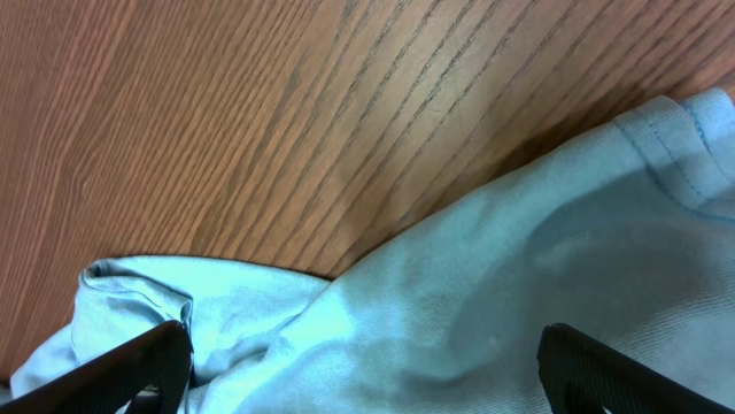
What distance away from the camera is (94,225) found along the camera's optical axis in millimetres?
247

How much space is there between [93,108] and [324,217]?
0.520 feet

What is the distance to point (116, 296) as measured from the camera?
9.28 inches

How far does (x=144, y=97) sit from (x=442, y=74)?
0.534 feet

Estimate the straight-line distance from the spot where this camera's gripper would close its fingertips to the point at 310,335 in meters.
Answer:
0.11

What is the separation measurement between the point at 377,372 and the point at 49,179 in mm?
250

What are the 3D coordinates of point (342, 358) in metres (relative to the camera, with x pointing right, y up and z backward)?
(-0.011, -0.077, -0.188)

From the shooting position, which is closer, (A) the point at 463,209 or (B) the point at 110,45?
(A) the point at 463,209

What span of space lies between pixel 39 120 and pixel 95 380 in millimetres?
254

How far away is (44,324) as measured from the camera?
299 mm

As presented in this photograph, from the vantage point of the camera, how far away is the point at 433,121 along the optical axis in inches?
6.16

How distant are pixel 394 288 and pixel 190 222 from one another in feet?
0.42

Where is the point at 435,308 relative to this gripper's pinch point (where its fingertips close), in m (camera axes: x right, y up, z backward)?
(0.032, -0.011, -0.071)

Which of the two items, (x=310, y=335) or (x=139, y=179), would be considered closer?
(x=310, y=335)

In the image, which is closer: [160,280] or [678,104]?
[678,104]

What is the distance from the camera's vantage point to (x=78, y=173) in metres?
0.24

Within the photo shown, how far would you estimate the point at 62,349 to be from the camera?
0.27 m

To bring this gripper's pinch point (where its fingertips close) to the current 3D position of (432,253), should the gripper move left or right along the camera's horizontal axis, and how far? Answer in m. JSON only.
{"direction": "right", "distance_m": 0.030}

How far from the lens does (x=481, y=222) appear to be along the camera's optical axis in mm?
151

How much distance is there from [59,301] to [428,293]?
290 millimetres

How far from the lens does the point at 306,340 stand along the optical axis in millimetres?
194

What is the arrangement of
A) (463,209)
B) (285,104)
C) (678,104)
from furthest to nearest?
(285,104), (463,209), (678,104)

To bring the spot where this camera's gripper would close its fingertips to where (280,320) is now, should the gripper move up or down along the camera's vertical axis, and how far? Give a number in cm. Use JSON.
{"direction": "down", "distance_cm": 2.8}

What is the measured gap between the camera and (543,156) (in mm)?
141

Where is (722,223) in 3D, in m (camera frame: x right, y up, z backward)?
(0.116, -0.006, -0.120)

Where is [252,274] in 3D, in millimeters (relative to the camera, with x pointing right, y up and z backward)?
(-63, -38, -208)

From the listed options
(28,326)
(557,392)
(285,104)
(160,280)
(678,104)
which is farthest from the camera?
(28,326)
